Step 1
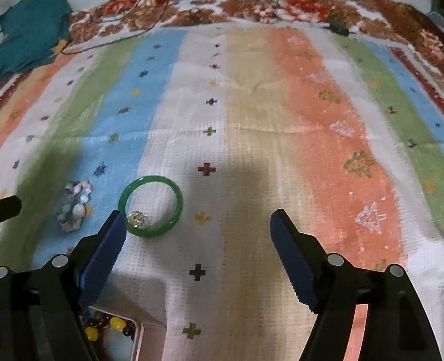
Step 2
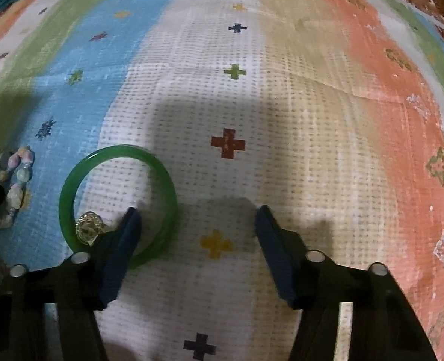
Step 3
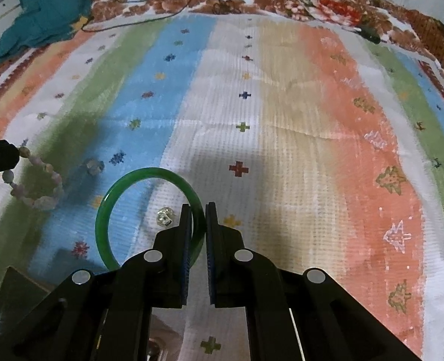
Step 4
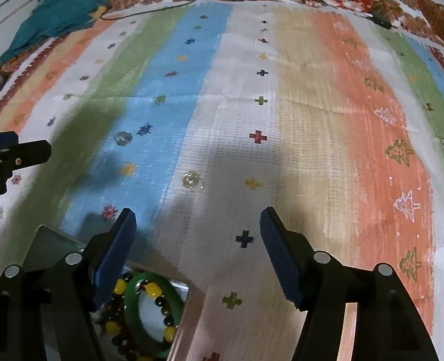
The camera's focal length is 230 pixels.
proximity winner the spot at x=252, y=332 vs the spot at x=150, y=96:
the spot at x=252, y=332
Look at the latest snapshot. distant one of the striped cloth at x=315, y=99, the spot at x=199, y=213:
the striped cloth at x=315, y=99
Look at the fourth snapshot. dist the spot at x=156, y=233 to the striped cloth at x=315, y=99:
25cm
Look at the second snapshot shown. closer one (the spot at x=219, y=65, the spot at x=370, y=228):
the spot at x=370, y=228
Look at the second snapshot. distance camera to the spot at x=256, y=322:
10cm
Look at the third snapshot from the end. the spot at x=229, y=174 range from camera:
13cm
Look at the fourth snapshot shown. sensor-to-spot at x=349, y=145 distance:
24cm
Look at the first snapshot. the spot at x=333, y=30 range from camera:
49cm
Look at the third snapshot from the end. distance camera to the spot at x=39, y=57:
17cm
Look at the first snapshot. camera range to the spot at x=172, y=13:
57cm
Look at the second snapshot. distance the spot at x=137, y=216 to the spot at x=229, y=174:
5cm
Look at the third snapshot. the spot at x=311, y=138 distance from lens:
26cm
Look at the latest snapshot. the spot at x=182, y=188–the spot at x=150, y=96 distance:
16cm
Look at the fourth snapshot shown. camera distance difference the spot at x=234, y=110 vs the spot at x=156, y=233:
7cm
